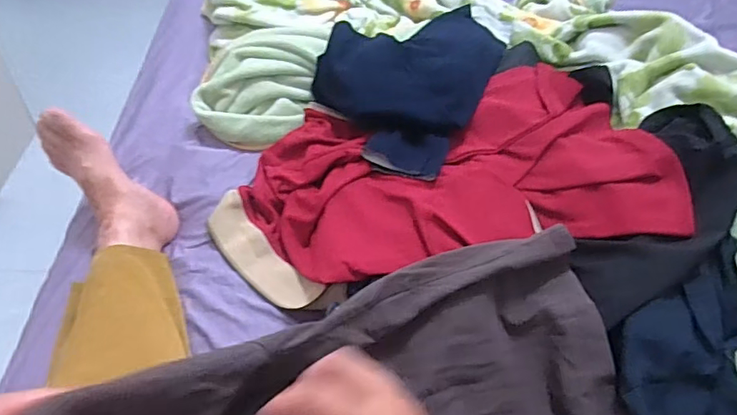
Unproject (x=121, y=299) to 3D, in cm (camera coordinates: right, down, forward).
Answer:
(-25.8, 9.6, 54.4)

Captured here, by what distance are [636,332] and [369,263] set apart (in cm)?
29.0

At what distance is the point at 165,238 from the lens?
666 millimetres

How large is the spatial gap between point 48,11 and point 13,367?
1684 millimetres

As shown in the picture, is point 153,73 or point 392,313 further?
point 153,73

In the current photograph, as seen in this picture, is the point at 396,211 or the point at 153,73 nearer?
the point at 396,211

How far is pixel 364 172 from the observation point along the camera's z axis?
66.5 cm

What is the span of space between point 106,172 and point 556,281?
0.55 meters

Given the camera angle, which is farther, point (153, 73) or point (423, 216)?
point (153, 73)

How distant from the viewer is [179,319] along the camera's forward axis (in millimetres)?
570

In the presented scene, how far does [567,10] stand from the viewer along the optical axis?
905 mm

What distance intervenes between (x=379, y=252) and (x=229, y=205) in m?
0.22

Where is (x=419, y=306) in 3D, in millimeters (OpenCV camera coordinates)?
(51, 100, 528)

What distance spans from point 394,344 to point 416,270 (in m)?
0.08

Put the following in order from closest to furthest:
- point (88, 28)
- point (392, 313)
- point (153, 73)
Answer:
1. point (392, 313)
2. point (153, 73)
3. point (88, 28)

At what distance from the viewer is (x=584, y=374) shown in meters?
0.55

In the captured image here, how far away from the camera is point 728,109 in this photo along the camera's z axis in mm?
704

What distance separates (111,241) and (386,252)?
0.31 metres

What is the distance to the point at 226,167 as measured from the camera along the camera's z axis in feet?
2.40

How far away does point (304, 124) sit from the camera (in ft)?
2.49

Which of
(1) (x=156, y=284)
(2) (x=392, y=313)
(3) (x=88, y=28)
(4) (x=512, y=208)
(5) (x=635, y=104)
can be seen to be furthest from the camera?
(3) (x=88, y=28)

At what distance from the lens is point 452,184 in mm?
653

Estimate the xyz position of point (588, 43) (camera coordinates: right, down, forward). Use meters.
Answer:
(0.355, -0.265, 0.838)
